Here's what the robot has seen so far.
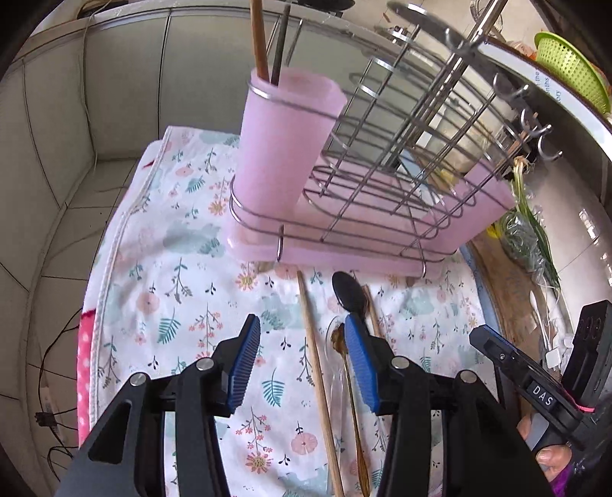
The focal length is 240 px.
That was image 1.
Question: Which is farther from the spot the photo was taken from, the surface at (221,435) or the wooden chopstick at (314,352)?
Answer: wooden chopstick at (314,352)

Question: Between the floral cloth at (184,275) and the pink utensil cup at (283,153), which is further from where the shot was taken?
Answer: floral cloth

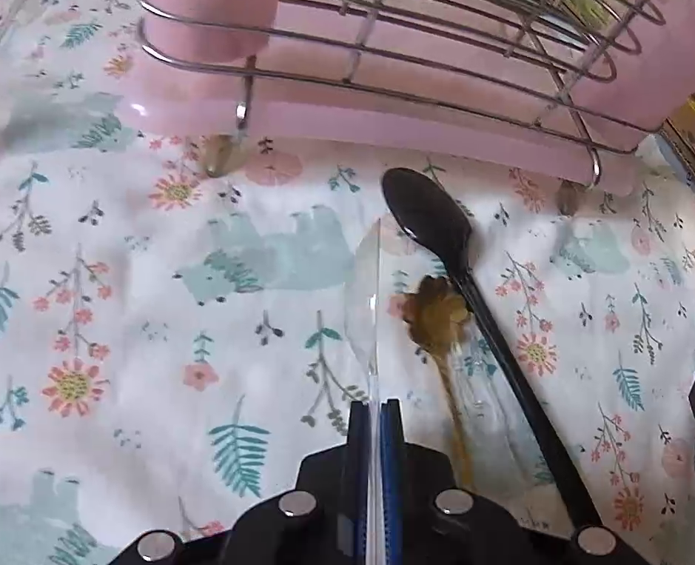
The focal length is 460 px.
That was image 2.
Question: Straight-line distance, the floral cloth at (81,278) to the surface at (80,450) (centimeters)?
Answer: 5.9

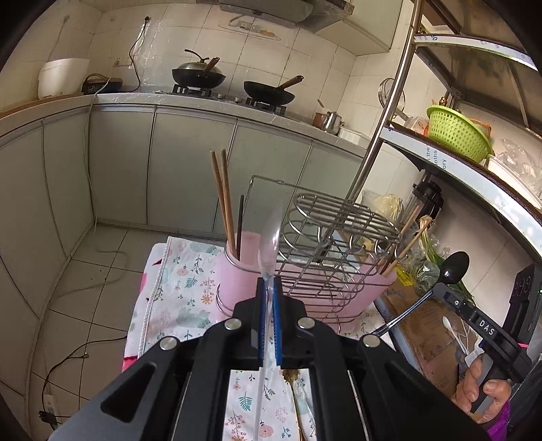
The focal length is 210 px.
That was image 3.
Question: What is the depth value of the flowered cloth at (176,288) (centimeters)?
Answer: 34.2

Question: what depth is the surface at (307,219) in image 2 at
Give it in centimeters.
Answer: 17.8

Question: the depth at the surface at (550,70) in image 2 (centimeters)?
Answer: 23.1

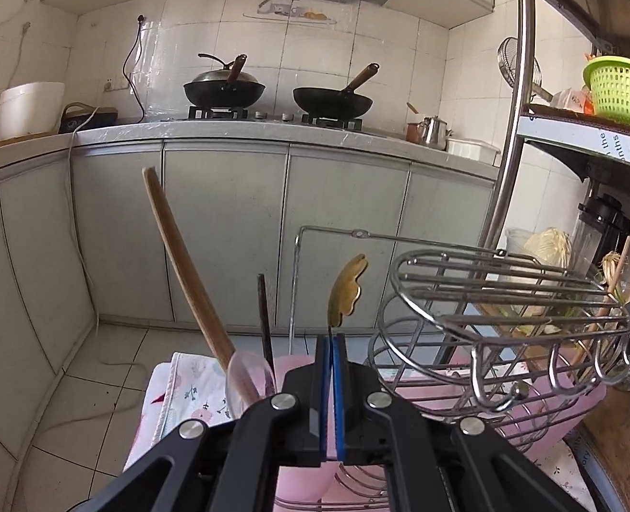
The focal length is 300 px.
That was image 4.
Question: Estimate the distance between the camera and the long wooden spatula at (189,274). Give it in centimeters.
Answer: 9.8

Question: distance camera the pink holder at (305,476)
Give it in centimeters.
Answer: 13.1

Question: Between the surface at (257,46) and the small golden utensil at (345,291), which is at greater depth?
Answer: surface at (257,46)

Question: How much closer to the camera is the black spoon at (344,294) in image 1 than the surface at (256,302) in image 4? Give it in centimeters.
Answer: 80.6

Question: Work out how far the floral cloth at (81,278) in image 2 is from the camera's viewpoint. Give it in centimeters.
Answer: 14.0

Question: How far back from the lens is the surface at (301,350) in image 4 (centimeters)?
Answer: 107.5

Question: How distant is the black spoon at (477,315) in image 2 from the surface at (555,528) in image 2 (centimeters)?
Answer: 9.0

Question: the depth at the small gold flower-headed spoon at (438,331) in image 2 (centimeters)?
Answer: 16.9

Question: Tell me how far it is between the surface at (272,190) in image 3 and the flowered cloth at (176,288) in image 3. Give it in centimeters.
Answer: 85.3

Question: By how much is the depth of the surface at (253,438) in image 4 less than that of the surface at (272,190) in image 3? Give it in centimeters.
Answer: 105.1

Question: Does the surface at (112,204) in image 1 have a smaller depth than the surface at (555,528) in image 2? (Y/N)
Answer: N

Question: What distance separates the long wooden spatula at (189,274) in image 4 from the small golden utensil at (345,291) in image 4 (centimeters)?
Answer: 6.4

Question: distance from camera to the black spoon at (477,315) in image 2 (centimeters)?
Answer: 17.4

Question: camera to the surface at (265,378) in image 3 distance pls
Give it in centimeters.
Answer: 26.4

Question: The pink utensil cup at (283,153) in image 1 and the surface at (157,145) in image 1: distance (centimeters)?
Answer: 25.0

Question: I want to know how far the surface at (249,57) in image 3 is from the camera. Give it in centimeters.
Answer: 106.2

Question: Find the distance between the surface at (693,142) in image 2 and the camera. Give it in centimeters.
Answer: 31.5

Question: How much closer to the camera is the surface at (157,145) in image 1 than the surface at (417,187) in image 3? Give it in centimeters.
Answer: 37.1

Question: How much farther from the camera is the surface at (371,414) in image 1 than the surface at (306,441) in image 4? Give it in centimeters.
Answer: 11.4

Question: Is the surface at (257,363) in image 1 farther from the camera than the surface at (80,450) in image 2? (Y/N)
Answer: Y

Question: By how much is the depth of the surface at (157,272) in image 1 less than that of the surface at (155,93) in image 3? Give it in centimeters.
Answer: 50.8

